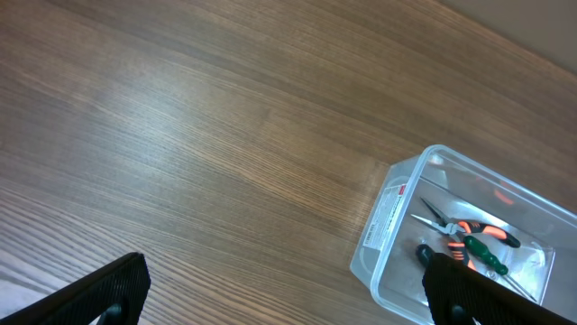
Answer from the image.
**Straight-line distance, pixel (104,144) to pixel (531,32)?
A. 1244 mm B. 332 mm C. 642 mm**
C

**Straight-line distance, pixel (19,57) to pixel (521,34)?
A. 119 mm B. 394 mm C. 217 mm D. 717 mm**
D

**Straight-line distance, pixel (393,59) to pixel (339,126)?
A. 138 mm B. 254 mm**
A

